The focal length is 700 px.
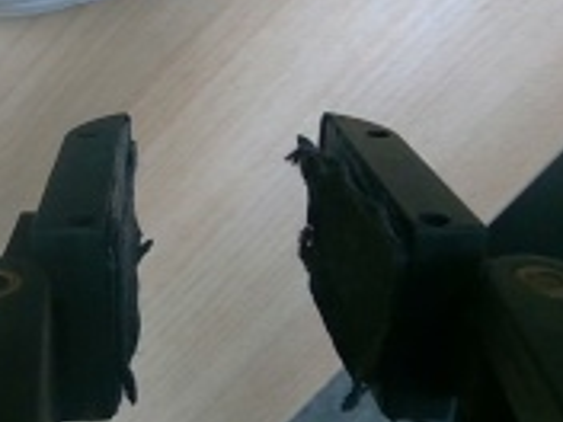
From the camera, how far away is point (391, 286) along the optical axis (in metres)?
0.084

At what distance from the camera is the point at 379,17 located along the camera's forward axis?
0.183 metres

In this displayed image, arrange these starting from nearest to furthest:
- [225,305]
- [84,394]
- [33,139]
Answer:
[84,394], [33,139], [225,305]

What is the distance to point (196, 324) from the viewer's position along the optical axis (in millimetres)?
191

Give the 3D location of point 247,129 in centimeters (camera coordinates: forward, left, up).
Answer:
(18.1, 0.9, 2.1)

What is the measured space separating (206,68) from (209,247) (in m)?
0.048

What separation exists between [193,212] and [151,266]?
0.73 inches

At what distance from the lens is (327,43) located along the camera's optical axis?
0.594 ft

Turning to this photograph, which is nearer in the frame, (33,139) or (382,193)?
(382,193)

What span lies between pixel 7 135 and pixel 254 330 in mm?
85

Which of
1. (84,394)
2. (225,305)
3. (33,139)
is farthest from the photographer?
(225,305)

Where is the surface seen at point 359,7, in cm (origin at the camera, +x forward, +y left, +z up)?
(18.1, -1.9, 5.2)

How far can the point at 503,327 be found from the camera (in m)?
0.075

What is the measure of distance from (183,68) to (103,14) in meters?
0.024

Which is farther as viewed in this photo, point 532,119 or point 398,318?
point 532,119

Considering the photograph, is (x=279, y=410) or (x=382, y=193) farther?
(x=279, y=410)

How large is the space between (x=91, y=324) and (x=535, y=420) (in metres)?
0.048

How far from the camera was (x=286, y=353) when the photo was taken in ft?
0.655

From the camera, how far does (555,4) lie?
7.61 inches

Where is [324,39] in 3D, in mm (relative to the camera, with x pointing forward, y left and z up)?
(181, -10, 44)

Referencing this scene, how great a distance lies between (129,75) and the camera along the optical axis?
0.559ft

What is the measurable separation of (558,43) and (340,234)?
0.123 m

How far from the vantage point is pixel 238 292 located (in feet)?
0.630
